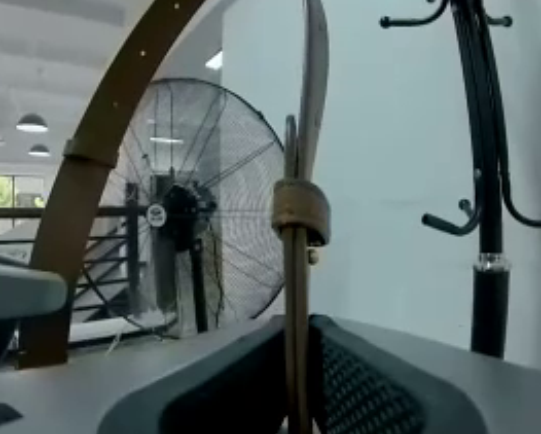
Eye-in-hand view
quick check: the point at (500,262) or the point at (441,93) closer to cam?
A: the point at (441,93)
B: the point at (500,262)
B
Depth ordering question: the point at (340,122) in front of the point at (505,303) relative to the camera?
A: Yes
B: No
B
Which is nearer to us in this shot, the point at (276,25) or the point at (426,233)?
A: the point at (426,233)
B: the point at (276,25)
A
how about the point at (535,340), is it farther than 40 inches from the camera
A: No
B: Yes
A
